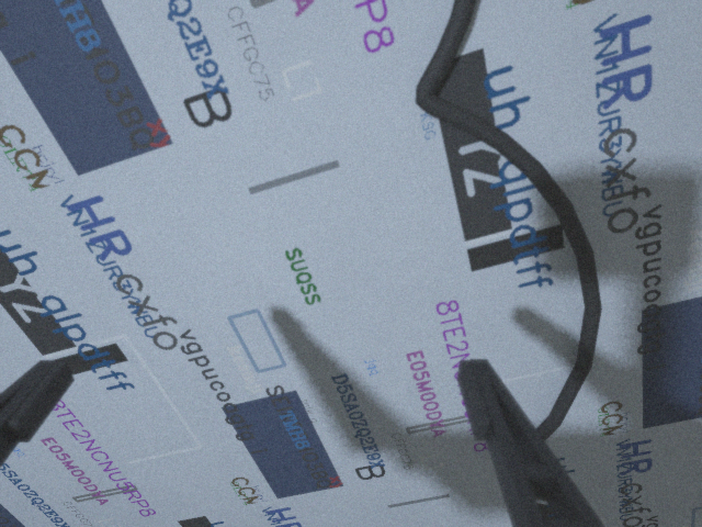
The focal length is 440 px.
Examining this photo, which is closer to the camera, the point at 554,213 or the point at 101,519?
the point at 554,213

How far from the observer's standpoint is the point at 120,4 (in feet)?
0.46

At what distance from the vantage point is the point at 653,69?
14.5 cm

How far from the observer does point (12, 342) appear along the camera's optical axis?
202 mm

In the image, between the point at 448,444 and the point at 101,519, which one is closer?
the point at 448,444

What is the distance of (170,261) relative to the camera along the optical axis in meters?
0.18

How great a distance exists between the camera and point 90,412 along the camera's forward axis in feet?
0.73

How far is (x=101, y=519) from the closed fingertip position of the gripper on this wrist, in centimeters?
24.6

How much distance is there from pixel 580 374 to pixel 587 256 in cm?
6.1

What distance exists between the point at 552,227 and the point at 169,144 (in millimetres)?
147

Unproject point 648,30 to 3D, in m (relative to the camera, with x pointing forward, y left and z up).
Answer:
(0.140, -0.094, 0.074)

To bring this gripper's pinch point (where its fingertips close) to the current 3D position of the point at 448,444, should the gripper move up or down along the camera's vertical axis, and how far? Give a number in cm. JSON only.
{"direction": "down", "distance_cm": 7.0}

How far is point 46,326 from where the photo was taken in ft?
0.65

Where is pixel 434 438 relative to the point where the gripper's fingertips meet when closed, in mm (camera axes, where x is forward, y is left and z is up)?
(126, -63, -66)

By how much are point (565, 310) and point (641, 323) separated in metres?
0.04

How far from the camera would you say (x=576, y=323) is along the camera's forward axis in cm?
19.3

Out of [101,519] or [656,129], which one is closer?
[656,129]

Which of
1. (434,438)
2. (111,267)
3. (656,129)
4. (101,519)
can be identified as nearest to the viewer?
(656,129)

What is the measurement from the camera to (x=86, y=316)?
0.640ft

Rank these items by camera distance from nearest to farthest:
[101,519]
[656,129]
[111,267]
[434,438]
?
1. [656,129]
2. [111,267]
3. [434,438]
4. [101,519]

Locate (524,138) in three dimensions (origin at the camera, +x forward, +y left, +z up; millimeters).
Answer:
(156, -61, 44)

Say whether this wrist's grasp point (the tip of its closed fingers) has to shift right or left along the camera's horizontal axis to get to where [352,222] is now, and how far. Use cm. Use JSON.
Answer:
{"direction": "right", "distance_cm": 2.0}

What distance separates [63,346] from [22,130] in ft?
0.32

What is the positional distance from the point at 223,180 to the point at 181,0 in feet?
0.19

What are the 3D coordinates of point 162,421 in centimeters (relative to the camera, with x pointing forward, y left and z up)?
(22.5, 9.6, -8.0)

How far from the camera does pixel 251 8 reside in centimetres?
13.8

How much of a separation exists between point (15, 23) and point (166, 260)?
9.1 cm
